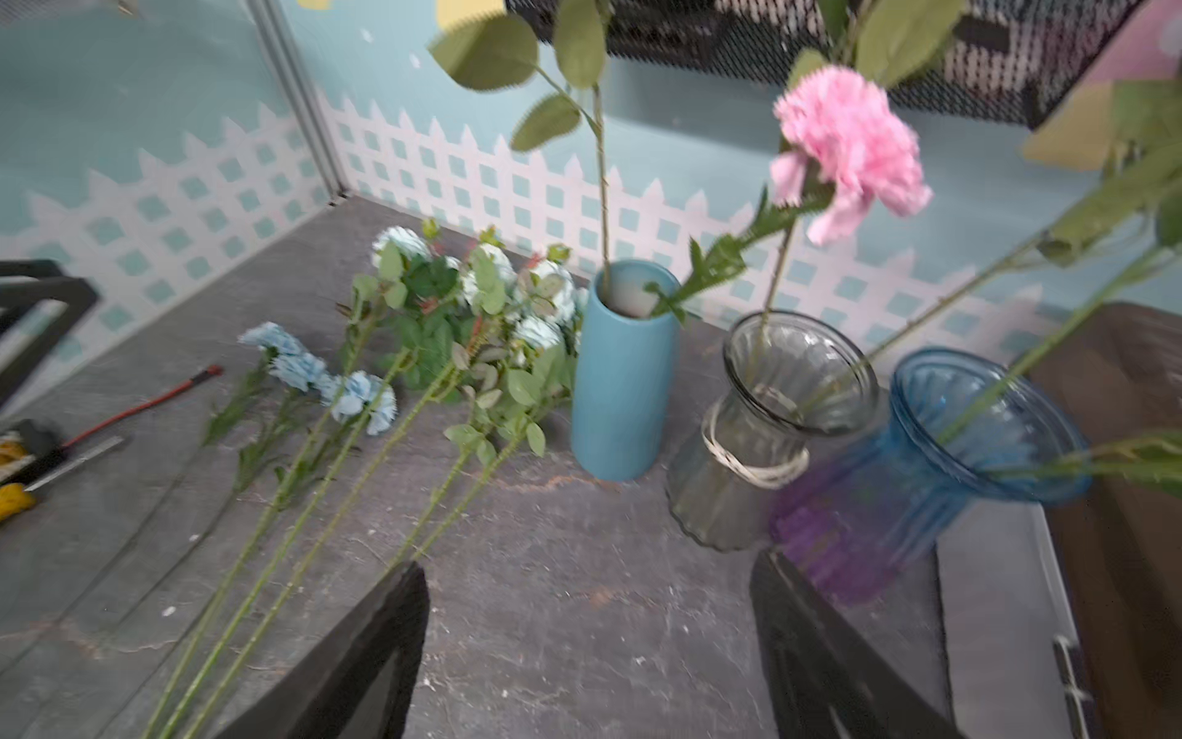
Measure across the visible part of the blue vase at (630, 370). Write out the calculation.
Physical size ≈ 8.1 cm
Endpoints: (578, 364), (671, 376)
Apparent size = sqrt((671 - 578)^2 + (376 - 364)^2) = 94 px
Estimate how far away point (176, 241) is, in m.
0.629
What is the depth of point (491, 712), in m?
0.328
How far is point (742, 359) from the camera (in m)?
0.291
